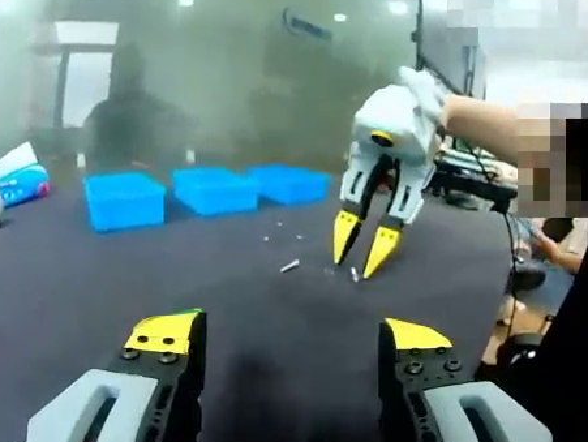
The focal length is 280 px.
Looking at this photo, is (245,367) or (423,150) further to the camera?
(423,150)

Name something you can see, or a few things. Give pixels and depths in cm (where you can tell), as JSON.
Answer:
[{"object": "tissue pack", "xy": [21, 179]}, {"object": "screw", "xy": [290, 266], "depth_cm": 29.5}, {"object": "bins", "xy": [214, 188], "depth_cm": 42.6}]

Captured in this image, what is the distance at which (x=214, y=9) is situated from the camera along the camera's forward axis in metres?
0.564

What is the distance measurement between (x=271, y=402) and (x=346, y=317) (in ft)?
0.347

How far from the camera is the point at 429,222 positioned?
52.4cm

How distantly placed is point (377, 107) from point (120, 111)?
1.932 ft

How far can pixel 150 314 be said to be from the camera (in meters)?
0.187

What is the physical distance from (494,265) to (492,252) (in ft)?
0.207

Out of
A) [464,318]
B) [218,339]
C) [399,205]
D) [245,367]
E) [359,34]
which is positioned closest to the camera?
[245,367]

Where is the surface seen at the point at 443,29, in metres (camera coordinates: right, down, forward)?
(0.555, -0.693, 0.721)

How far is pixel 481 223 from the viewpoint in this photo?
54.7 cm

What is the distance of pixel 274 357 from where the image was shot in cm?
16.9

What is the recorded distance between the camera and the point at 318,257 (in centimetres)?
32.7

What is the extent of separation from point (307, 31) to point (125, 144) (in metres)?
0.680

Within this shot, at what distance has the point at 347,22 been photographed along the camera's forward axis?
0.872 m

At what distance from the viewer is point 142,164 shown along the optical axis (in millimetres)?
602

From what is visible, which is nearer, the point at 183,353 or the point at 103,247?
the point at 183,353

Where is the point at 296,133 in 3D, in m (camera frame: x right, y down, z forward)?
(0.008, -0.292, 0.894)
